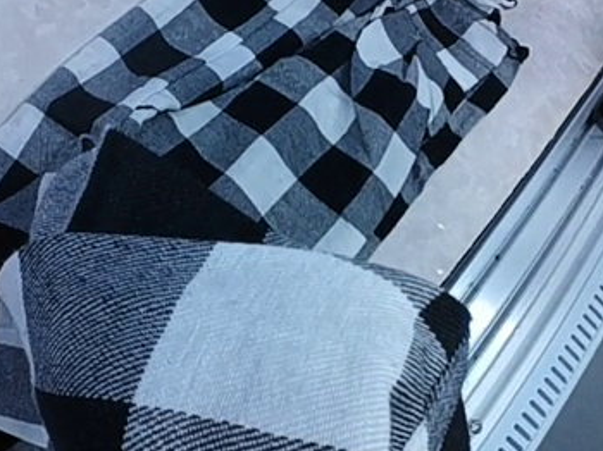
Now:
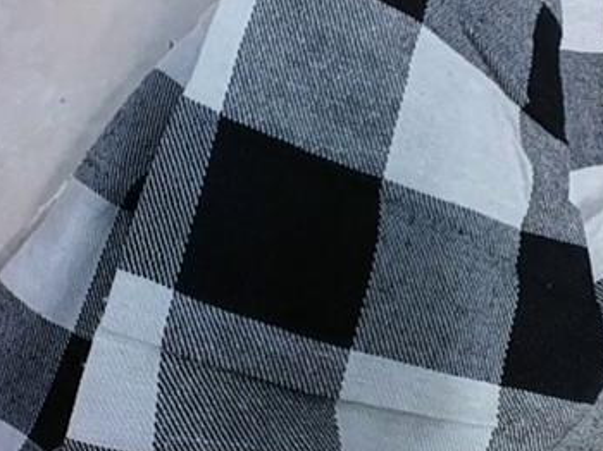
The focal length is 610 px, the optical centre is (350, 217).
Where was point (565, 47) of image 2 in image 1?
[236, 62]
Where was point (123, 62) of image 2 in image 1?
[49, 67]
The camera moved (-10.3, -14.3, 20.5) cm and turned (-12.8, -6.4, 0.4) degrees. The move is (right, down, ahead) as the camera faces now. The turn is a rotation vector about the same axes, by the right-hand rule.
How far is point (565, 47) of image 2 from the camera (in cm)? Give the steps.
In image 1: (236, 62)
Lens distortion: too large to triangulate
Estimated depth ≈ 17.8 cm
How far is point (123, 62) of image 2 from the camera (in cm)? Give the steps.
In image 1: (49, 67)
Lens distortion: too large to triangulate
Estimated depth ≈ 17.0 cm
